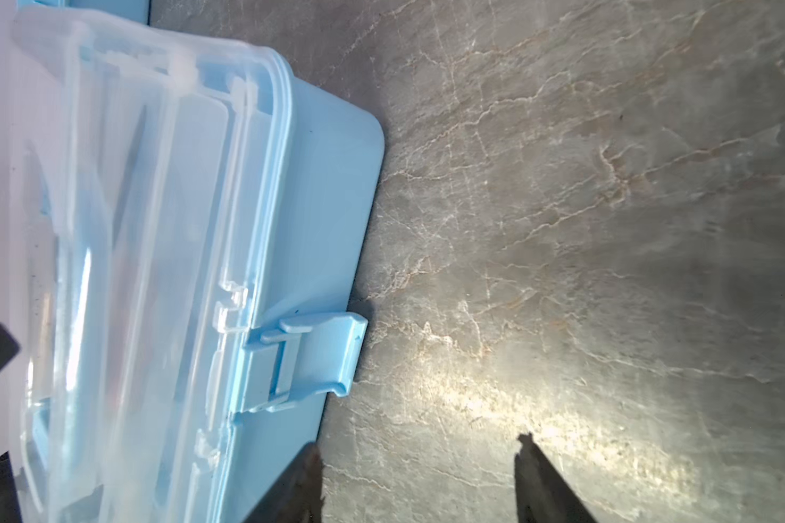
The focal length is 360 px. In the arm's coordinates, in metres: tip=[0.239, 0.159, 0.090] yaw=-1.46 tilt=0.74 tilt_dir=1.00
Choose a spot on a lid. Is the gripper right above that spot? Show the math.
Lid: pixel (152, 117)
Where the gripper would land: (521, 380)
Offset right in the image ≈ -0.084 m
Offset up in the image ≈ 0.095 m
Image right, in the arm's axes = (cos(yaw), sin(yaw)) = (cos(-1.46), sin(-1.46)) = (0.111, -0.994)
Image up, in the arm's axes = (-sin(yaw), cos(yaw)) = (0.994, 0.111)
Move = offset right × image right + offset up × image up = -0.084 × (0.111, -0.994) + 0.095 × (0.994, 0.111) = (0.085, 0.094) m
Target = tip + move = (0.239, 0.159) + (0.085, 0.094) = (0.324, 0.253) m
Length of the move = √(0.085² + 0.094²) = 0.127 m
Lined up (within 0.02 m)? 0.127 ≥ 0.02, so no
